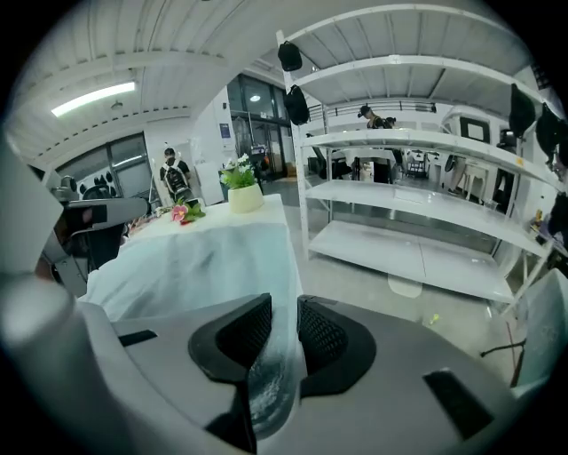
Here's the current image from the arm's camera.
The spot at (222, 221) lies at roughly 38 centimetres from the camera.
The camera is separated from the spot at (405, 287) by 73 centimetres.
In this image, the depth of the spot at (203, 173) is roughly 269 centimetres.
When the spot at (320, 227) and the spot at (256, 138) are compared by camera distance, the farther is the spot at (256, 138).
